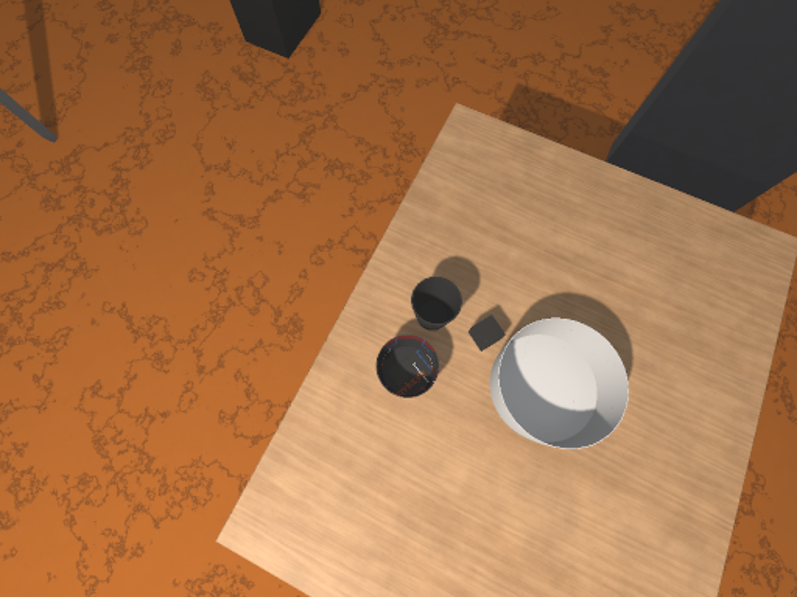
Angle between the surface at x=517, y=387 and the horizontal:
0 deg
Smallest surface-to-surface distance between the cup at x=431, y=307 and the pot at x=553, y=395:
9.7 cm
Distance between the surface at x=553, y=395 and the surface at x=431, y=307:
28.3 cm
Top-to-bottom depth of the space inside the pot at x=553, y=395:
9.9 cm
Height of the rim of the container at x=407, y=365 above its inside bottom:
6.6 cm
